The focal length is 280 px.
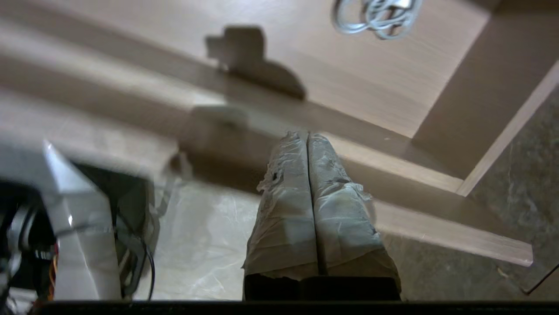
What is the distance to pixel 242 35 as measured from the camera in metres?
0.339

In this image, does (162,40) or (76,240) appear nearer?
(162,40)

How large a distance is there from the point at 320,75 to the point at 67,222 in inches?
17.77

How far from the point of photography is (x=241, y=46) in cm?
34.3

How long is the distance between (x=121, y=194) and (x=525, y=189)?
617 mm

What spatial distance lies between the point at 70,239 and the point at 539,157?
689mm

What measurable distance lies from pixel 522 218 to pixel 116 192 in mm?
609

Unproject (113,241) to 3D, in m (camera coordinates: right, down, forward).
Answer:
(-0.303, 0.152, 0.513)

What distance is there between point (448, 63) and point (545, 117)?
13.0 cm

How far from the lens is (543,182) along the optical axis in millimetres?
332

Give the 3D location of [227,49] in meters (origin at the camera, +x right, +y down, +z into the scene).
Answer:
(-0.063, -0.131, 0.341)

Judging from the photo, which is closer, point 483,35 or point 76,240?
point 483,35

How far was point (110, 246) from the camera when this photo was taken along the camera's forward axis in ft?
1.670

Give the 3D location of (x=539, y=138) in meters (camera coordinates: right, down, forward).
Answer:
(0.319, -0.024, 0.343)

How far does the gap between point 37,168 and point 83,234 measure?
128mm

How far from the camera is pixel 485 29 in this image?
340mm

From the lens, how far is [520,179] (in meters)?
0.357

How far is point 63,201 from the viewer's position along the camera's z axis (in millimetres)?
431

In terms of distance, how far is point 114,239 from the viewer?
511 millimetres

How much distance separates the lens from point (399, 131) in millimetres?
417

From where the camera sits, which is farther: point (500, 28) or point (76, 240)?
point (76, 240)
